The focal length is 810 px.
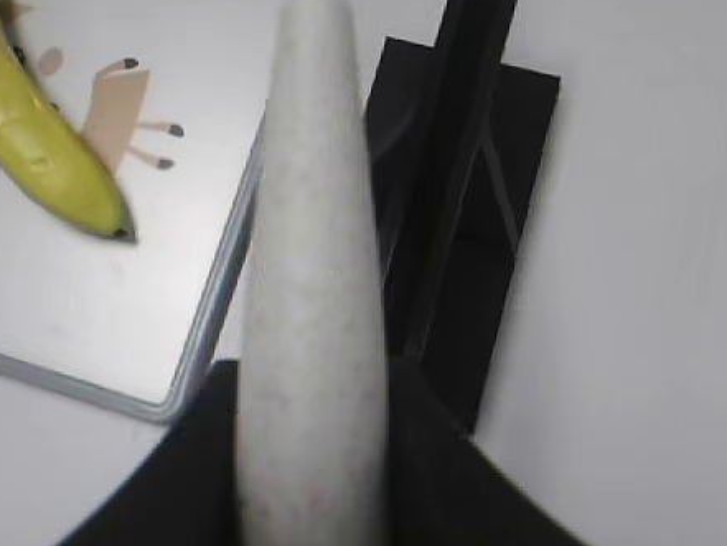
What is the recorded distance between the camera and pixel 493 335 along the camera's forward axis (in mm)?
333

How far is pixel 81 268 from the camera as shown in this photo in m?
0.34

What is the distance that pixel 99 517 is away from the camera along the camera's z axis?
0.256 ft

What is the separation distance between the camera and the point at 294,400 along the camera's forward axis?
0.09 m

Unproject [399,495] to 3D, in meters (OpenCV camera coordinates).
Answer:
(0.004, 0.025, 0.092)

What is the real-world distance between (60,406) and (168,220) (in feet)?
0.30

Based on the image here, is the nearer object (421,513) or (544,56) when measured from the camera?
(421,513)

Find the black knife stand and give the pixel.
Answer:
(460,216)

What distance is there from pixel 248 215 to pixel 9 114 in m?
0.10

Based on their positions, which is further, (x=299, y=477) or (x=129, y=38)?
(x=129, y=38)

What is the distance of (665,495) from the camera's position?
1.063ft

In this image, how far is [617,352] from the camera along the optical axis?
1.097 feet

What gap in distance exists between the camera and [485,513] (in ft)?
0.26

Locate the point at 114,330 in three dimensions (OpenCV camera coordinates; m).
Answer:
(-0.104, 0.024, 0.336)

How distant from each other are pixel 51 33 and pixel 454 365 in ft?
0.76

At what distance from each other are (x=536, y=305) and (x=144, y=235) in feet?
0.55

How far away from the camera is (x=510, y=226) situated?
0.31m

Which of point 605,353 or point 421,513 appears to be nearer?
point 421,513
